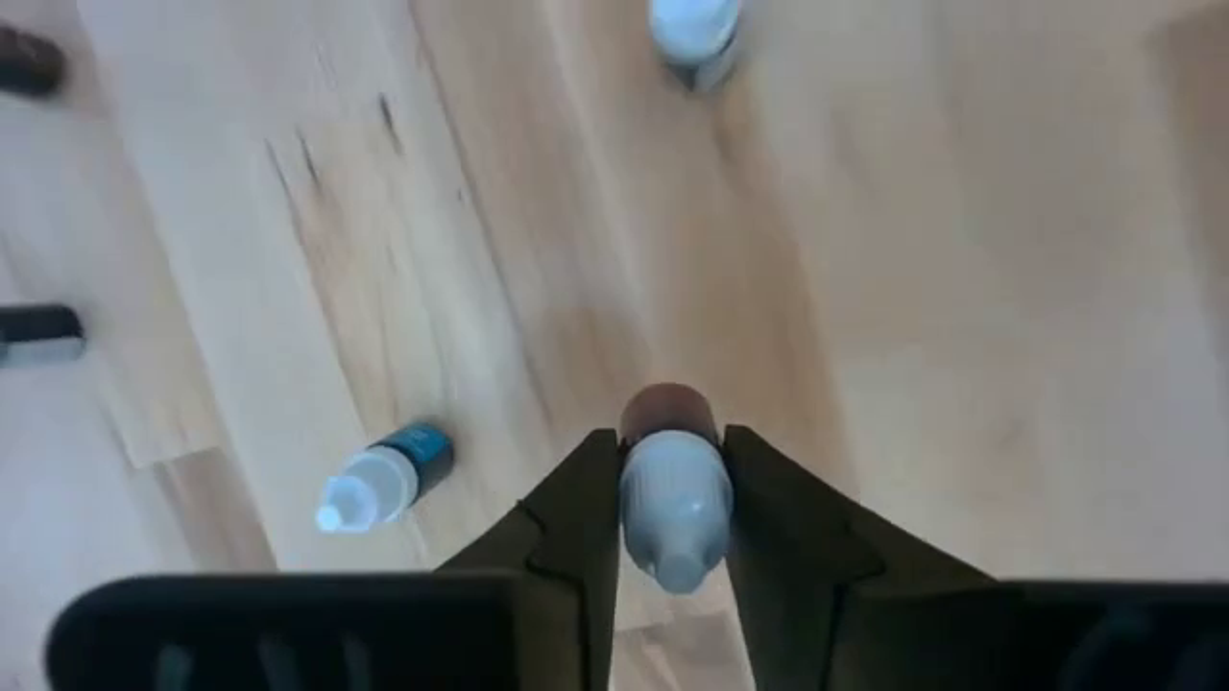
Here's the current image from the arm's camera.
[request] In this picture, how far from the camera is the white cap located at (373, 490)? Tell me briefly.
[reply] Looks like 14 centimetres.
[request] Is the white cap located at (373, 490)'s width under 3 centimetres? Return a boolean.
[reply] true
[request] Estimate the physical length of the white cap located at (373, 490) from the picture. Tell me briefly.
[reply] 2 centimetres or so.
